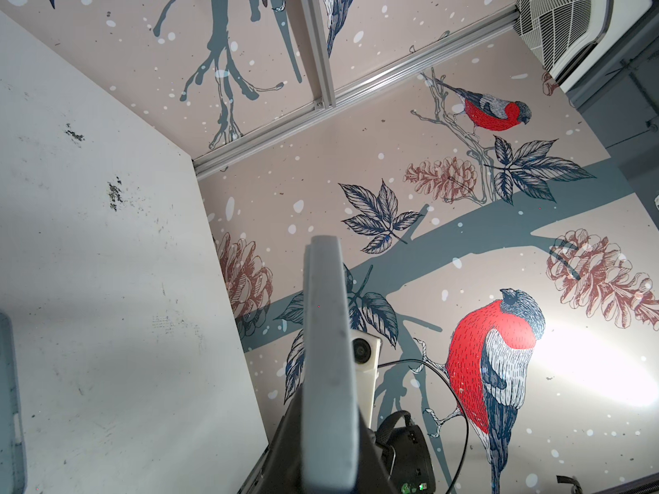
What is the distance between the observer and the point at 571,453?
23.46 inches

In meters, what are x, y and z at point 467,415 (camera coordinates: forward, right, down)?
(0.623, 0.300, 0.342)

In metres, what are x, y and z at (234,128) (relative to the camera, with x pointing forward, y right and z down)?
(0.746, -0.259, -0.303)

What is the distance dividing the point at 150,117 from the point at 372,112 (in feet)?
1.803

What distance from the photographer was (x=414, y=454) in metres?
0.297

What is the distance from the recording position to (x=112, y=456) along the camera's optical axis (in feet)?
0.985

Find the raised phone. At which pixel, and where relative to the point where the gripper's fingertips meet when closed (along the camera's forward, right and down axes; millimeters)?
[328, 364], offset (-25, 3, -22)

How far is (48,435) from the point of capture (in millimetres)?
254

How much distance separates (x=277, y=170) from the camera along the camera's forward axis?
780mm

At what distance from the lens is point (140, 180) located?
510 mm

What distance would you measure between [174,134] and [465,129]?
0.735 metres

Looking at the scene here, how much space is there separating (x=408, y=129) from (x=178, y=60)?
548 millimetres

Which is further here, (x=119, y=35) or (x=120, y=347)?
(x=119, y=35)

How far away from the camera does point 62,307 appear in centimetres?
30.2

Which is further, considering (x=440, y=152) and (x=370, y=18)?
(x=440, y=152)

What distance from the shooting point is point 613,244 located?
61.2cm

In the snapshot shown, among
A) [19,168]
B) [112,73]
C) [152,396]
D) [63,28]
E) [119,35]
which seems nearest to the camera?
[19,168]

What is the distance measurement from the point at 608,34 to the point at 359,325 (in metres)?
2.237
